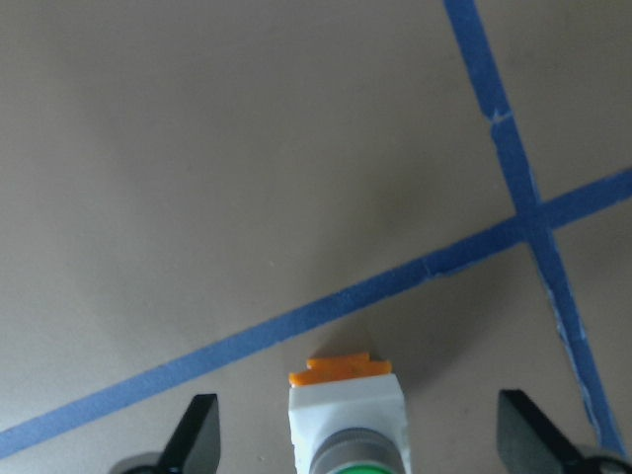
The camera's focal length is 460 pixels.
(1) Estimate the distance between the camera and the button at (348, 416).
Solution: It's about 5.4 inches away.
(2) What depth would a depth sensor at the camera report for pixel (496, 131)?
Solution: Roughly 6.3 inches.
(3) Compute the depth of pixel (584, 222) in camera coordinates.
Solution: It's 6.6 inches away.
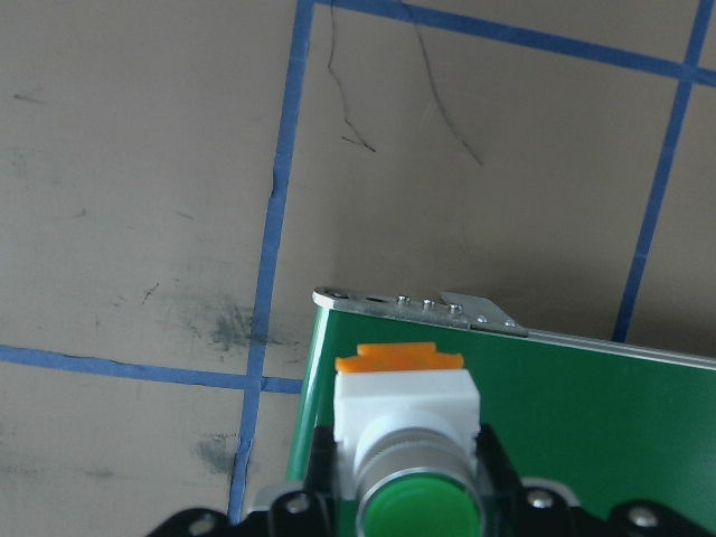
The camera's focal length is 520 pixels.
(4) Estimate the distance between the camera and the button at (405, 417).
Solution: It's about 5.4 inches away.
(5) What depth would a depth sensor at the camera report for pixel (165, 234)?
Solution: Roughly 12.5 inches.
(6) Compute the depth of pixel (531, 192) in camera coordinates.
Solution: It's 13.1 inches away.
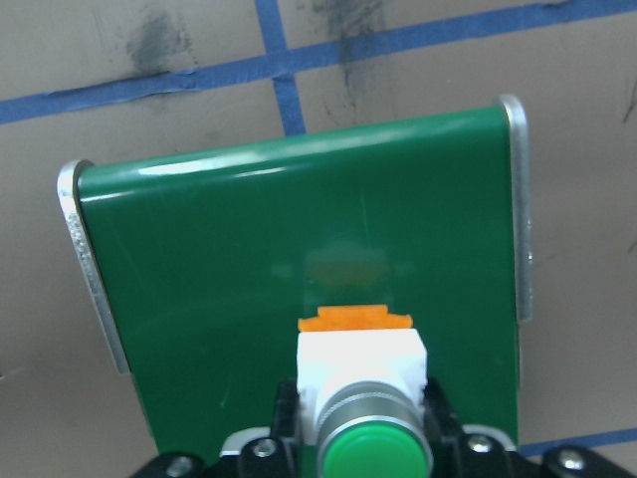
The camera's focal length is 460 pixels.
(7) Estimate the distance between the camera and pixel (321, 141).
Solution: It's about 6.3 inches away.
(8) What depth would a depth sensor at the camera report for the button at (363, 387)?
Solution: Roughly 5.2 inches.
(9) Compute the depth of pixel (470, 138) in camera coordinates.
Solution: It's 6.2 inches away.
